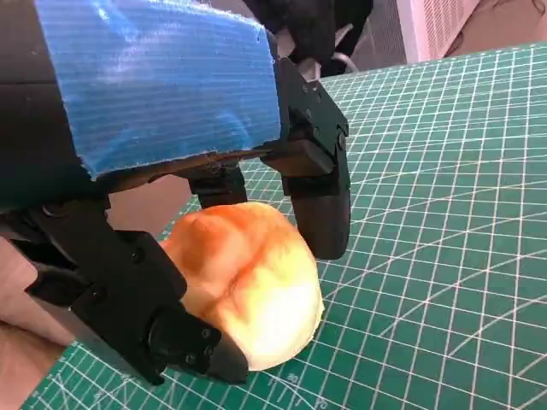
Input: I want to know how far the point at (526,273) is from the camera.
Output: 12.6 cm
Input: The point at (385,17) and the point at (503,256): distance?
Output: 146.4 cm
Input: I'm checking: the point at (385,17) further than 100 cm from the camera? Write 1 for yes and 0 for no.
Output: 1
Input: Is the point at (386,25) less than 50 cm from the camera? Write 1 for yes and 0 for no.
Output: 0
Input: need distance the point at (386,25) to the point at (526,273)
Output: 148.2 cm
